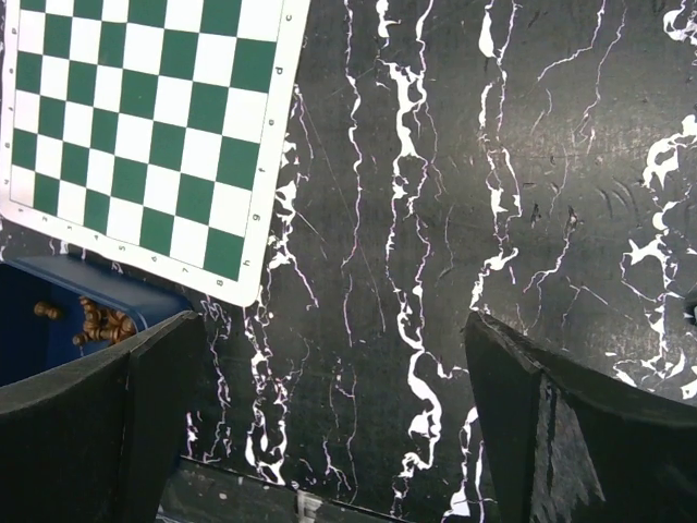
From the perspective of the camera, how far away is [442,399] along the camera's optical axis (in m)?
0.33

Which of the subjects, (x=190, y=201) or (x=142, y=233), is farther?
(x=142, y=233)

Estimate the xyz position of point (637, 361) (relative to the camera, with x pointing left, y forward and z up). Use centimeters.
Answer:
(-17.2, 27.5, -5.9)

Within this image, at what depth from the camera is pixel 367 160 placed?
0.33m

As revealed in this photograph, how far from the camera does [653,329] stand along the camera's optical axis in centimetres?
27.0

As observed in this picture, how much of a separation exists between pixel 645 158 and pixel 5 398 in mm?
302

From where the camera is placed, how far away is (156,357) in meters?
0.11

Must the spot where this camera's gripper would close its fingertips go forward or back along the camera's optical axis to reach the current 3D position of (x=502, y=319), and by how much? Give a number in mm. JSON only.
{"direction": "forward", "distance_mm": 156}

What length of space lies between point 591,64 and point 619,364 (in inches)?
6.98

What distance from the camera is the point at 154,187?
41.1 centimetres

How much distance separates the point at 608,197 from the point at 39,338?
52.5cm

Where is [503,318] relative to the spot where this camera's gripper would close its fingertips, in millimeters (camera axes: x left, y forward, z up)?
(-106, 156, -18)

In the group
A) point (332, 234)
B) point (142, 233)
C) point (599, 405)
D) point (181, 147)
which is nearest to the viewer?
point (599, 405)

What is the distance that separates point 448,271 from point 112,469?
252mm

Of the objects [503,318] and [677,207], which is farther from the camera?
[503,318]

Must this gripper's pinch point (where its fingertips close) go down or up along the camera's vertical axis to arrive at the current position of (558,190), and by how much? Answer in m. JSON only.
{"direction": "up", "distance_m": 0.062}

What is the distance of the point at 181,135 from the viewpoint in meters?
0.39

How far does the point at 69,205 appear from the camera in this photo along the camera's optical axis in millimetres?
458

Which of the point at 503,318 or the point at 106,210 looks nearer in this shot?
the point at 503,318

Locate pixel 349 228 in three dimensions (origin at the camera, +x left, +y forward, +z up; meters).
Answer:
(-0.001, 0.342, 0.024)

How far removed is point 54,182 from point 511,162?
42.4 cm

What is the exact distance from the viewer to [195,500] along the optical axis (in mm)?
436

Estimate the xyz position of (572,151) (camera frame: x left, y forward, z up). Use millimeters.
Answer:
(-133, 278, 65)

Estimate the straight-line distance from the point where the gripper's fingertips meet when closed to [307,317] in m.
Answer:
0.22

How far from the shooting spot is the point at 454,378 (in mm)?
322

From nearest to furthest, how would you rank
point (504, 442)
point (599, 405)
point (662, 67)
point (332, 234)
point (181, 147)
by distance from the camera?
point (599, 405)
point (504, 442)
point (662, 67)
point (332, 234)
point (181, 147)

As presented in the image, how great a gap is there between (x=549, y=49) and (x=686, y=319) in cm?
17.5
